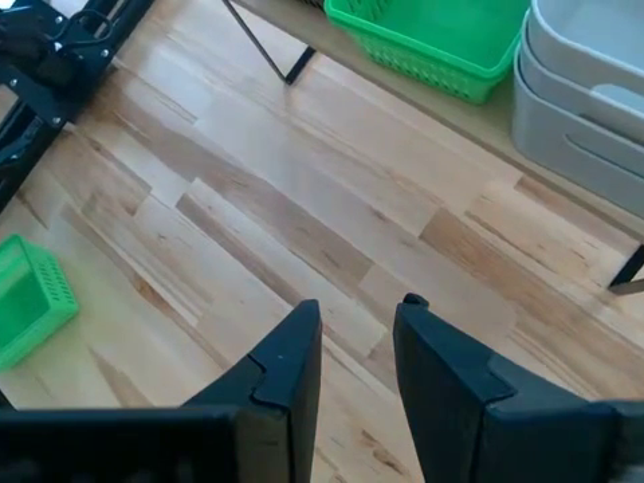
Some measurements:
range to the spot at pixel (501,362)	3 inches
the spot at pixel (570,58) observed depth	6 inches
range to the spot at pixel (417,77)	11 inches
